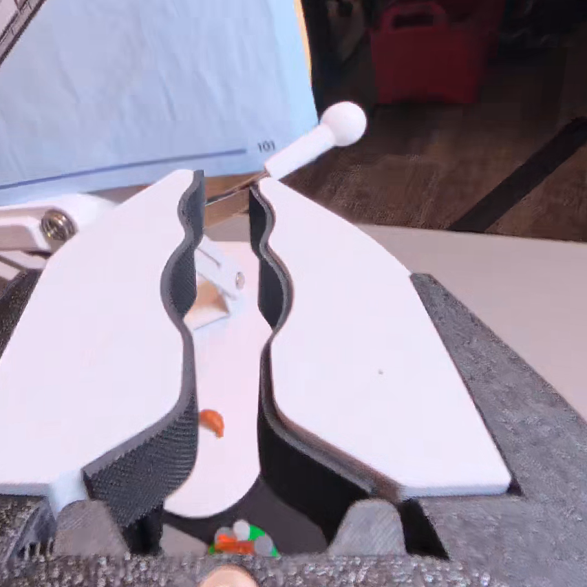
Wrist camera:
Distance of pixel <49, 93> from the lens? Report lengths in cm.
14.4 cm
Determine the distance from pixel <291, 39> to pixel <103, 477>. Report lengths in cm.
10.4 cm
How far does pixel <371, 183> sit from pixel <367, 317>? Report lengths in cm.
148.9 cm
